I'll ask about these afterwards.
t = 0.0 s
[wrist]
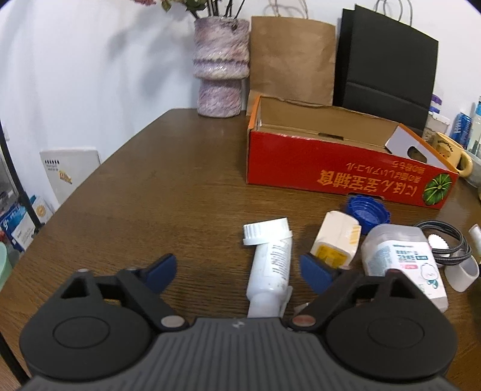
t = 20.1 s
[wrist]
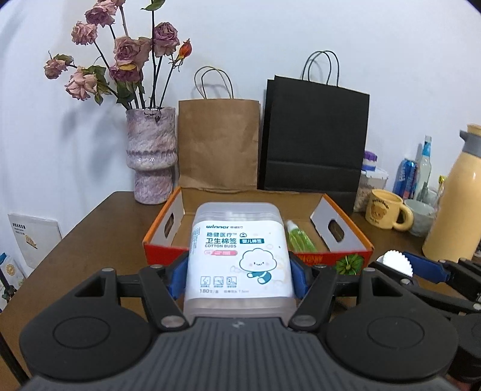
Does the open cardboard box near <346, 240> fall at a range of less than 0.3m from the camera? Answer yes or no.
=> no
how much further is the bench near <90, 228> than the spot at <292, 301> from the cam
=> 0.308m
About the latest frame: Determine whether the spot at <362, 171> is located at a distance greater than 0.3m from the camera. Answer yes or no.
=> yes
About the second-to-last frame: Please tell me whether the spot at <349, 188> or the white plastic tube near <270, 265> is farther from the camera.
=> the spot at <349, 188>
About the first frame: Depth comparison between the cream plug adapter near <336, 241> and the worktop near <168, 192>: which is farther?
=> the worktop
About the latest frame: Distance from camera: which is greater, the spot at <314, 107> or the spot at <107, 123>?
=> the spot at <107, 123>
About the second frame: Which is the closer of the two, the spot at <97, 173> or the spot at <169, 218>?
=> the spot at <169, 218>
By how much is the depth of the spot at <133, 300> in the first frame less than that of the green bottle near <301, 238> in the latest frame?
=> 0.318m
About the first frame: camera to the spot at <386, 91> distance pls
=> 0.395m
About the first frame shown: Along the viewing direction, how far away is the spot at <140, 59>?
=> 0.517m
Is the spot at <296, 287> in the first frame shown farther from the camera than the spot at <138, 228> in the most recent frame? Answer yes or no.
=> no
